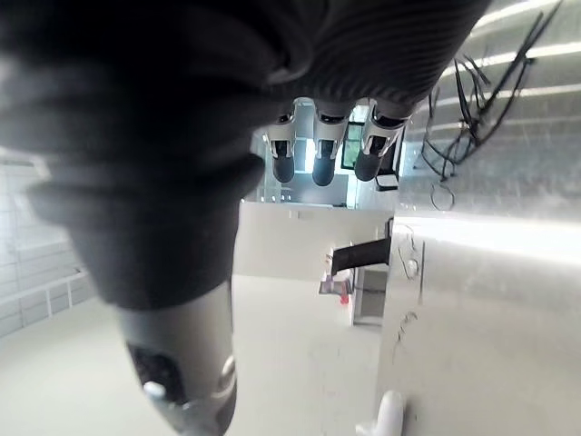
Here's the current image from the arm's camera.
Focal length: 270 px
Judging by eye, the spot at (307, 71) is 68 millimeters from the camera.
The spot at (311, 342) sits 1427 millimeters from the camera.
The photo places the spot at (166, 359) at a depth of 63 millimeters.
